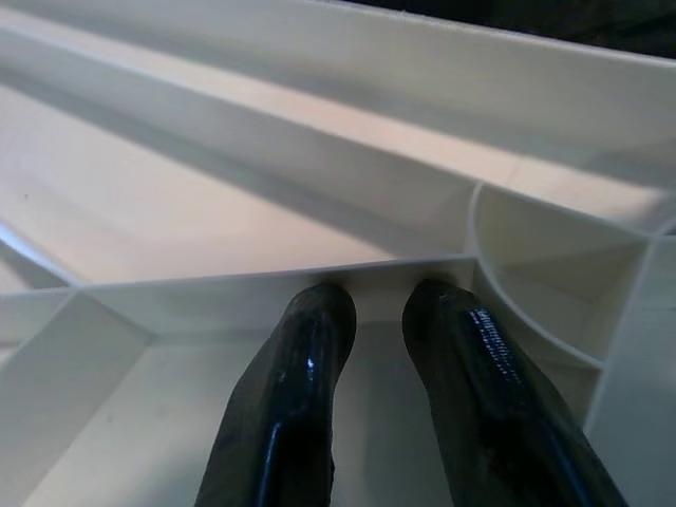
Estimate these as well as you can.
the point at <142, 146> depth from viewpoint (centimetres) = 17.2
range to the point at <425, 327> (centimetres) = 8.1
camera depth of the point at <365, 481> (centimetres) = 8.3
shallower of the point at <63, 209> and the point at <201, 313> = point at <201, 313>
